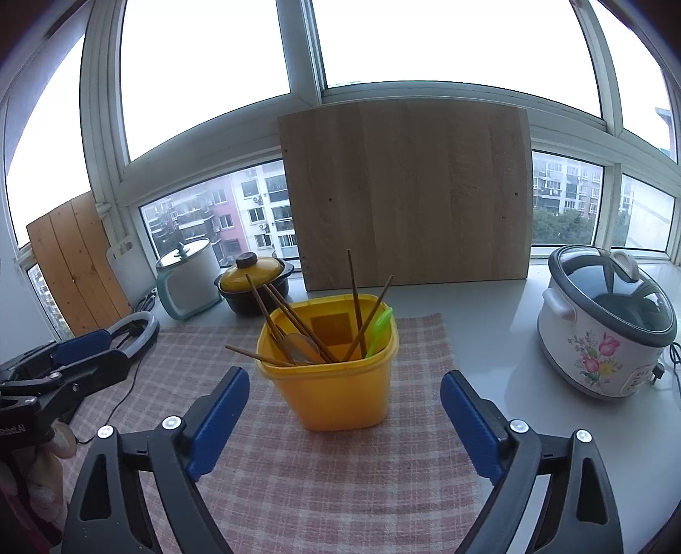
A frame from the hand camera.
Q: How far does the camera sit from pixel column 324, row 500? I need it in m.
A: 0.231
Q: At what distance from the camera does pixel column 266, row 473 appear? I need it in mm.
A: 265
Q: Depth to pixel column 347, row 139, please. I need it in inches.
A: 18.2
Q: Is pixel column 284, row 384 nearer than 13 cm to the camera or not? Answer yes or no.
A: No
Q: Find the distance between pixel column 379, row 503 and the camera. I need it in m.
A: 0.220
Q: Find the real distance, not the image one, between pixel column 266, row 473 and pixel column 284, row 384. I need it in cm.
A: 14.5
